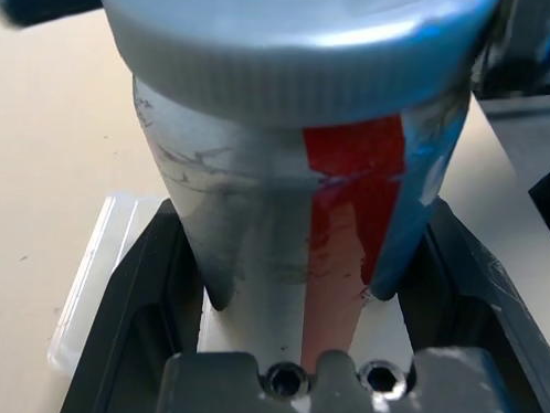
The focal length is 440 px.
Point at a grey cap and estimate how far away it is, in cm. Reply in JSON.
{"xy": [266, 19], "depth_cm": 5.3}
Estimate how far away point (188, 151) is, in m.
0.067
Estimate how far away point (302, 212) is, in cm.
6.9
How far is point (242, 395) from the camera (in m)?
0.061
